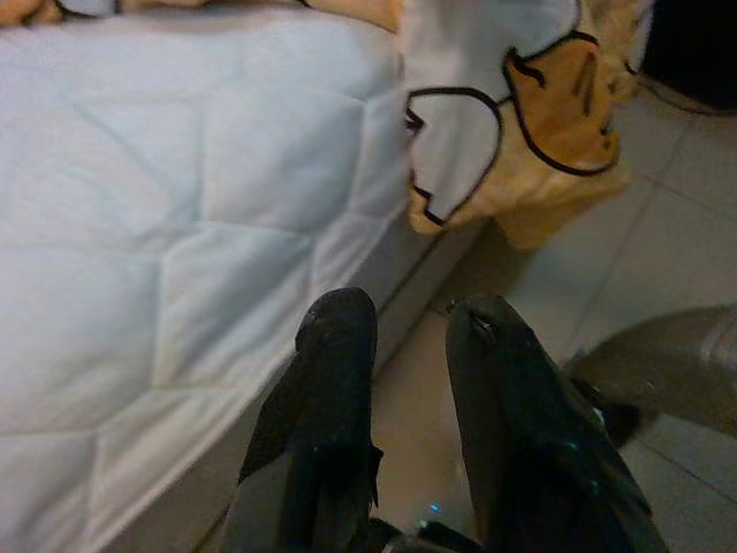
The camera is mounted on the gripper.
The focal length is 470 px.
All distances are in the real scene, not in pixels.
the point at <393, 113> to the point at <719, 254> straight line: 88.5 centimetres
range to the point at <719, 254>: 93.9 centimetres
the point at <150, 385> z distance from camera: 28.9 centimetres
